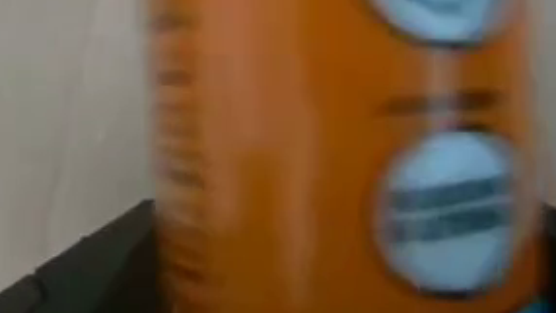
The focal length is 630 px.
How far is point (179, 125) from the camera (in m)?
0.074
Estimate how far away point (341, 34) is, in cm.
6.7
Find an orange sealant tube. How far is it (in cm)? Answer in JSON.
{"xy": [348, 218], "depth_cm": 6.8}
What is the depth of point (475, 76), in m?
0.071
